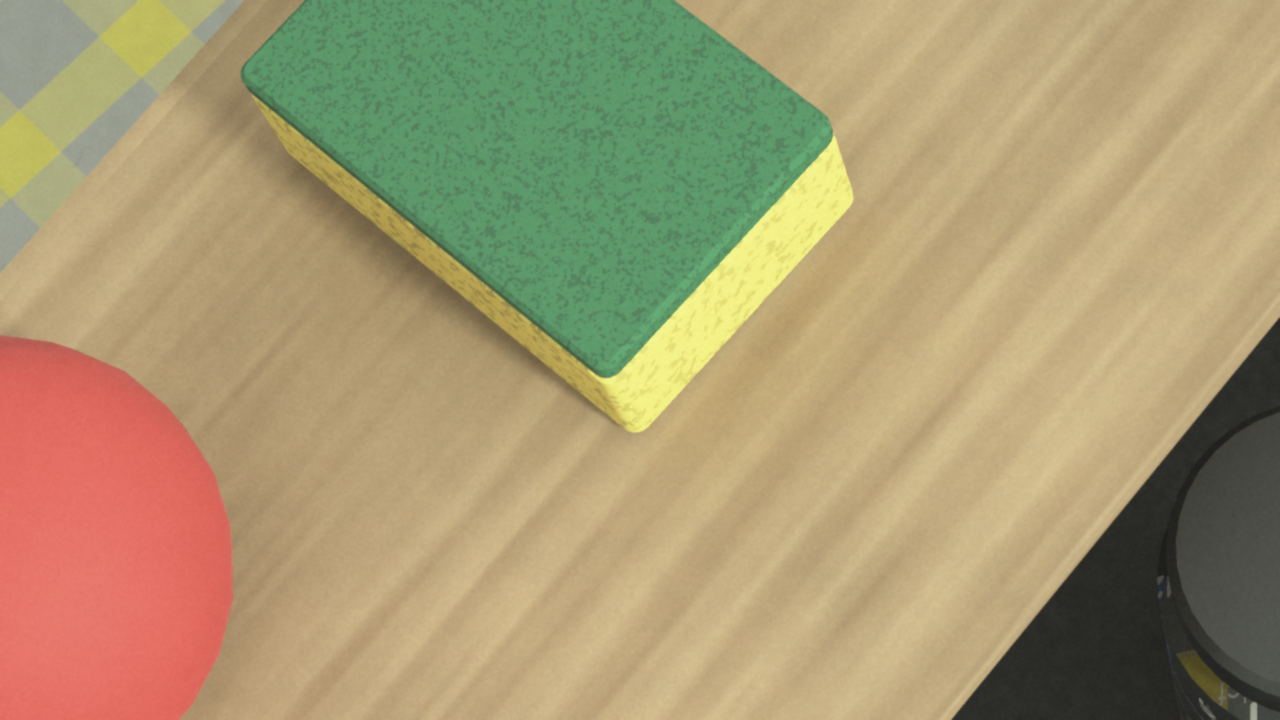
camera depth of the sponge at (564, 169):
68.9cm
farther item, pixel (1257, 362) vs pixel (373, 16):
Pixel (1257, 362)
camera-to-pixel (56, 507) distance:
64.2cm
true distance pixel (1257, 362) to the sponge at (564, 169):
22.3cm
distance camera to pixel (578, 303):
67.9cm
pixel (314, 71) distance from viewpoint:
70.6cm
